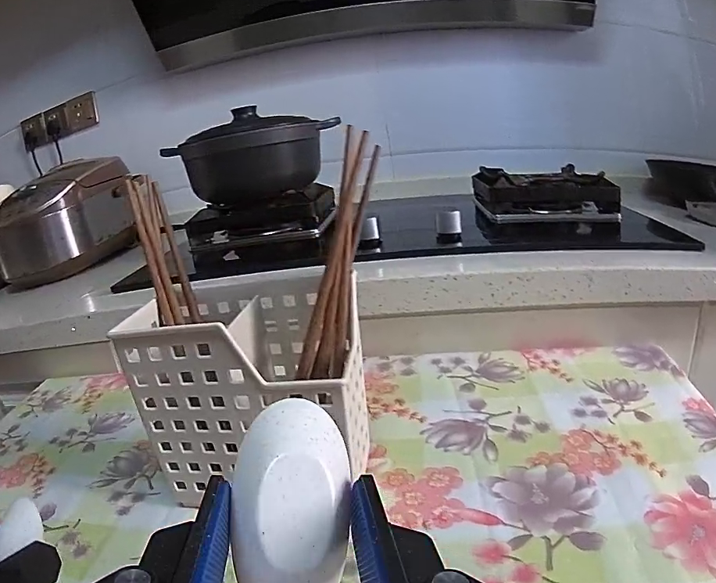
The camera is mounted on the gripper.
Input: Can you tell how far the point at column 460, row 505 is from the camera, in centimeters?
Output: roughly 30.0 centimeters
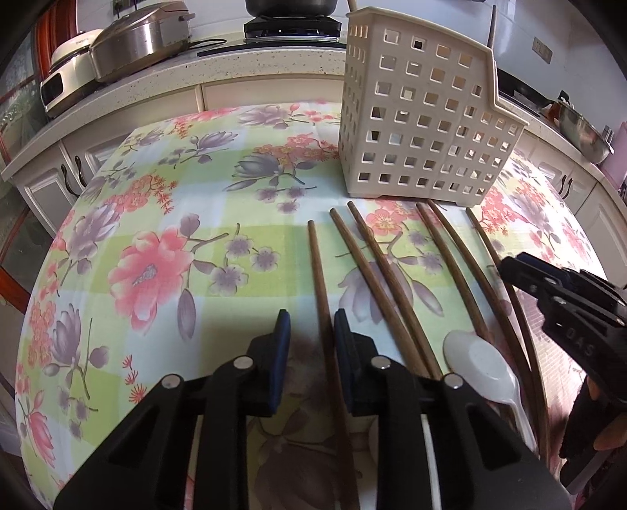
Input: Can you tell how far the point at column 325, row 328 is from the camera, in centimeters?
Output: roughly 13.0 centimeters
